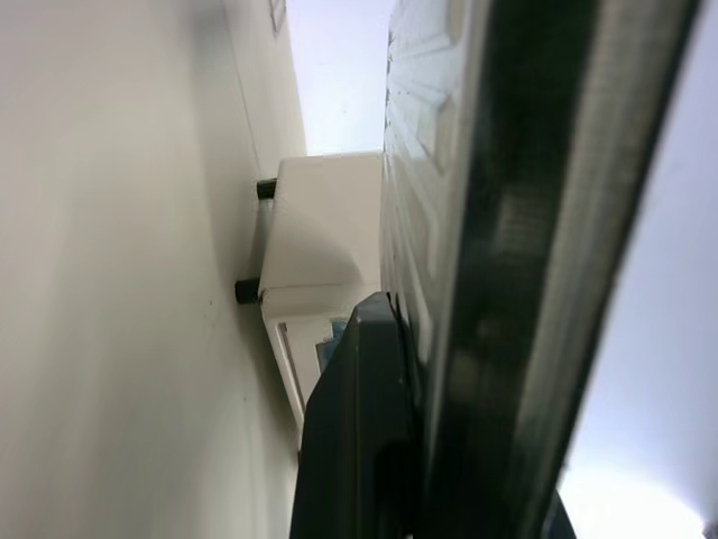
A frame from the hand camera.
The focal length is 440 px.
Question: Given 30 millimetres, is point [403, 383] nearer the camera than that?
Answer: No.

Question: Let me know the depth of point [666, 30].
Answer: The camera is 1.6 inches from point [666, 30].

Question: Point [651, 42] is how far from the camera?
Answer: It's 1.6 inches away.

